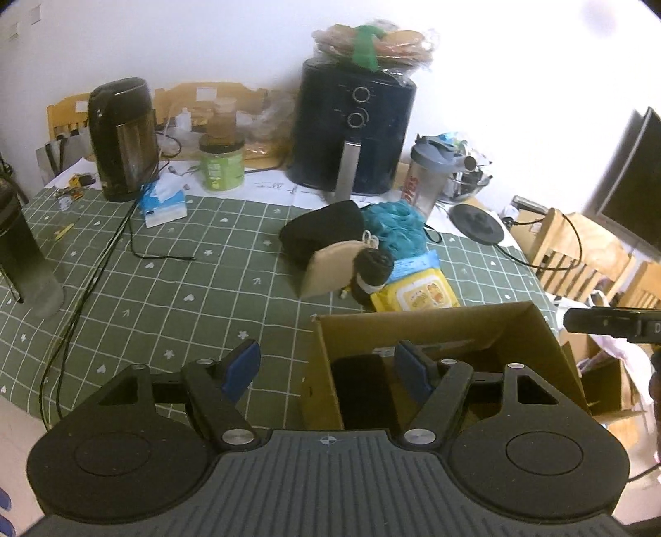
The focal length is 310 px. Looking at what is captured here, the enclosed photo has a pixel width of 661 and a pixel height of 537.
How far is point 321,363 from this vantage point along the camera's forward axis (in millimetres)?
220

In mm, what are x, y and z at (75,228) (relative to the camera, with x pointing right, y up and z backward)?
(-515, 93, -464)

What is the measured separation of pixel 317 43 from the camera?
1.512ft

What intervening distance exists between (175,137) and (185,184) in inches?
7.89

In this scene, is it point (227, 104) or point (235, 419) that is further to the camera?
point (227, 104)

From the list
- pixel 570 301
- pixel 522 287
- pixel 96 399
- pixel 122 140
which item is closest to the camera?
pixel 96 399

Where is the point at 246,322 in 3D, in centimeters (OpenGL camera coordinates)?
(-11.0, -6.6, -40.2)

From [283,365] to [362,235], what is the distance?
214 mm

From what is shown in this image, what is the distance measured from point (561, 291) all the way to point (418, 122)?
65.8 centimetres

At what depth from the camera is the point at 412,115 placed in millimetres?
820

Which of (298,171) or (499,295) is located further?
(298,171)

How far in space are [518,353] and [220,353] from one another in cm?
36.4

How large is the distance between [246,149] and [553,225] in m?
0.766

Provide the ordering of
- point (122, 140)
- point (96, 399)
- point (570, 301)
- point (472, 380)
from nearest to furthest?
point (96, 399)
point (472, 380)
point (122, 140)
point (570, 301)

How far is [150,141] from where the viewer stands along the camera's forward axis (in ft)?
1.755

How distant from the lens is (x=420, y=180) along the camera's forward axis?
0.537 m

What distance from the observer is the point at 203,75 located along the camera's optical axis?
754 millimetres

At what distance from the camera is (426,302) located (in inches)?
16.68

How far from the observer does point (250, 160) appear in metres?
0.695

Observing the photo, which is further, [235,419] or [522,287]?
[522,287]

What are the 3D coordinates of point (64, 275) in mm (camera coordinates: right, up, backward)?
(-457, -3, -386)

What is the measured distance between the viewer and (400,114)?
0.532 metres

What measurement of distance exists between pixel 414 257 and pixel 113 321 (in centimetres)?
47.1
